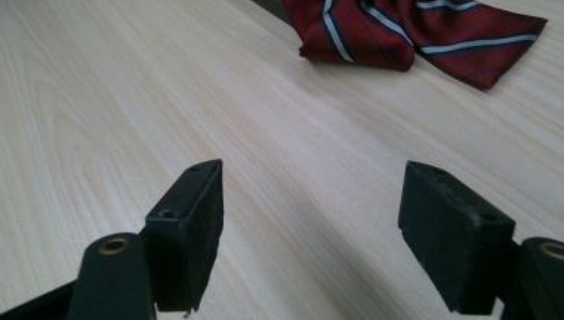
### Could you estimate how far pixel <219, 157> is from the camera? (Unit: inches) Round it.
7

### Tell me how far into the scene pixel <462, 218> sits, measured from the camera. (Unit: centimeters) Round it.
7

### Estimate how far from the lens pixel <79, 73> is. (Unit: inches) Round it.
9

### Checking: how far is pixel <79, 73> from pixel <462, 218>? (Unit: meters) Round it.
0.26

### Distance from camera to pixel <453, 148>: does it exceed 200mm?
No.

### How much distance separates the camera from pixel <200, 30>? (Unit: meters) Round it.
0.23

